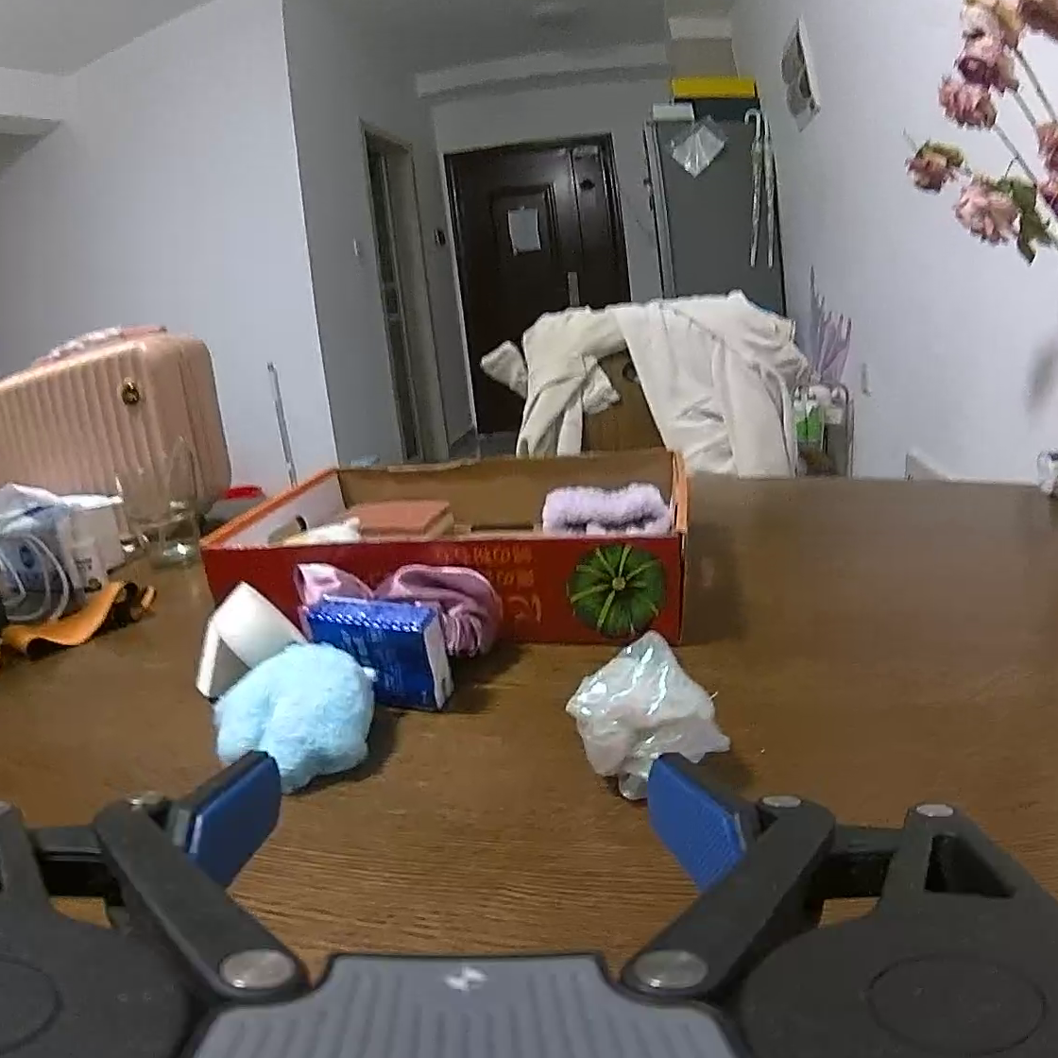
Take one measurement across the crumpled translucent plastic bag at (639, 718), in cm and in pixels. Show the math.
Actual span: about 5.6 cm
Edges: (584, 750), (699, 684)
Span in pixels = sqrt((699 - 584)^2 + (750 - 684)^2) = 133 px
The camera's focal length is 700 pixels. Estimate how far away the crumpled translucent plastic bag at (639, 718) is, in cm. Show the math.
Depth = focal length * actual span / span in pixels = 700 * 5.6 / 133 = 29.5 cm
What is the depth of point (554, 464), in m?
0.607
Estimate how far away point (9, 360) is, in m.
3.176
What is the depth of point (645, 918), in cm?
22.8
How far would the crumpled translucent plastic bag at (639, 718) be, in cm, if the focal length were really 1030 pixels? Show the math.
Depth = focal length * actual span / span in pixels = 1030 * 5.6 / 133 = 43.4 cm
